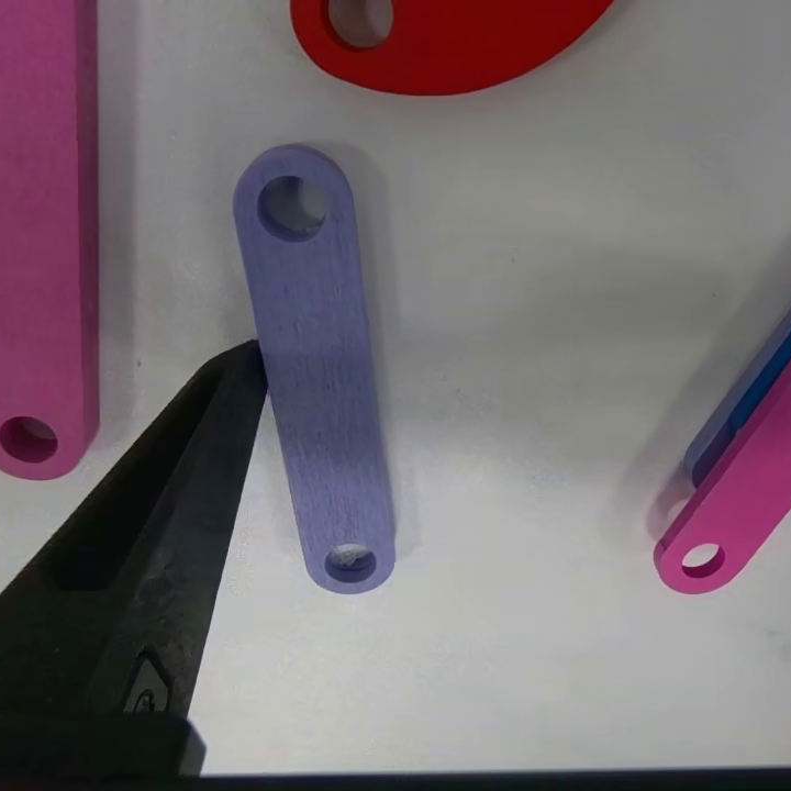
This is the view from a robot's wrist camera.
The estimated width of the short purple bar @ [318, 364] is 1.8 cm.
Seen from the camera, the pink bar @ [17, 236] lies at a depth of 10.3 cm.
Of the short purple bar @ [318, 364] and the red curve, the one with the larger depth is the short purple bar.
